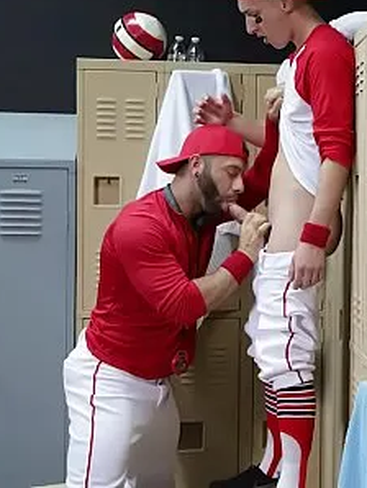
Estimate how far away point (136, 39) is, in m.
3.871
